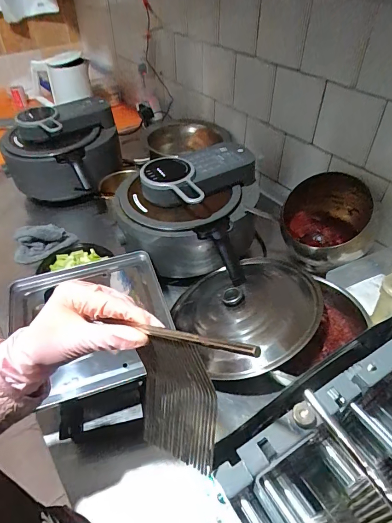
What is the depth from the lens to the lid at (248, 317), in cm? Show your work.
Edge pixels: (203, 358), (315, 280)
Physical size parallel to the image plane: about 26.8 cm
Apparent size = sqrt((315 - 203)^2 + (358 - 280)^2) = 136 px
Focal length: about 350 px
Depth = focal length * physical size / apparent size = 350 * 26.8 / 136 = 69.0 cm
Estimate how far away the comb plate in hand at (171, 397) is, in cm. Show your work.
Edge pixels: (101, 319), (261, 351)
Physical size parallel to the image plane: about 13.2 cm
Apparent size = sqrt((261 - 101)^2 + (351 - 319)^2) = 163 px
Depth = focal length * physical size / apparent size = 350 * 13.2 / 163 = 28.3 cm
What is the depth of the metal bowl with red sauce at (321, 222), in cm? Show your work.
Edge pixels: (327, 171), (327, 271)
Physical size parallel to the image plane: about 22.6 cm
Apparent size = 271 - 171 = 100 px
Depth = focal length * physical size / apparent size = 350 * 22.6 / 100 = 79.1 cm
